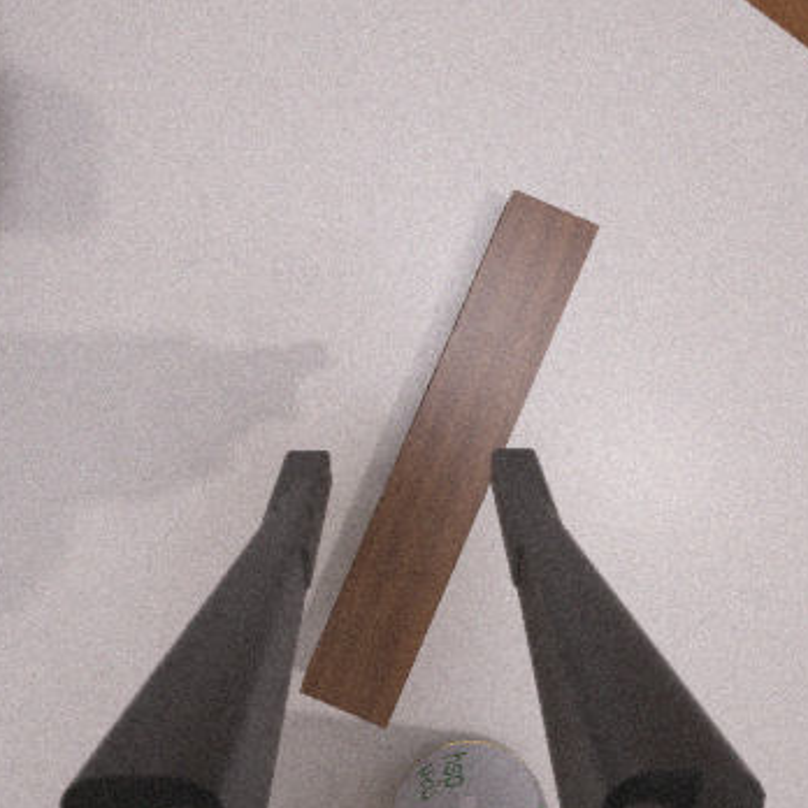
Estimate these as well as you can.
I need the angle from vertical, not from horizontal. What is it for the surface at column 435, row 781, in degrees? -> 0
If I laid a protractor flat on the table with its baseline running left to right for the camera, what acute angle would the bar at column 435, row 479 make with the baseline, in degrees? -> 67
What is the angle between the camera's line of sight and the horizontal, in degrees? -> 86
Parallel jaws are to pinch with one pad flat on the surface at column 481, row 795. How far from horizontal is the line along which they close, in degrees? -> 0
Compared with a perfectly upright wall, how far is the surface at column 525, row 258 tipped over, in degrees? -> 90
